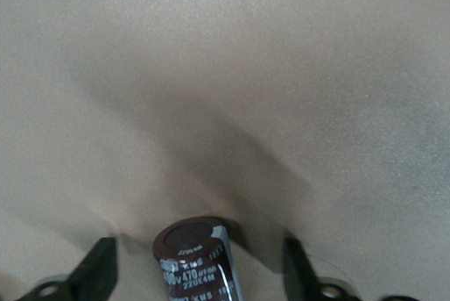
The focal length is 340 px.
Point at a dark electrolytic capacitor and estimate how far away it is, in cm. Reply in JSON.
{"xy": [192, 250], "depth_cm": 12.5}
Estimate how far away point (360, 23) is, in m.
0.121
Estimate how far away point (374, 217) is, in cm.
14.2
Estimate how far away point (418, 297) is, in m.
0.151
